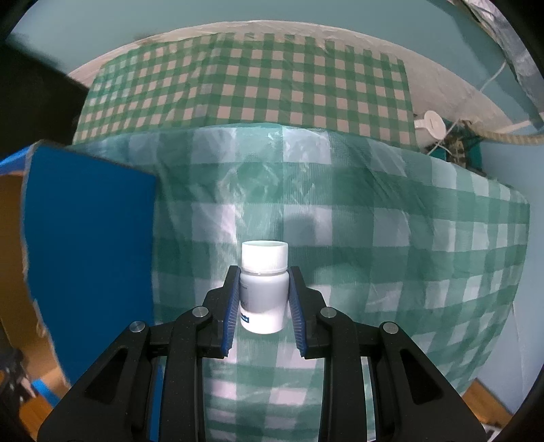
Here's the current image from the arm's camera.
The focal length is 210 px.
Query: What's the camera's distance to the spot at (168, 269) in mm?
Result: 154 millimeters
Query: Is the camera more than 300 millimeters away from the spot at (427, 137)?
Result: Yes
Query: What's the length of the vector from the spot at (215, 241) to the spot at (347, 280) in mm?
Result: 103 millimeters
Query: Is the gap between the camera and the spot at (215, 241) smaller than 83 millimeters?
Result: No
Query: Is the spot at (255, 327) nearer to the camera than the spot at (347, 280), or the other way round?
Result: The spot at (255, 327)
Query: which one is more distant the spot at (284, 376) or the spot at (312, 299)
Result: The spot at (284, 376)
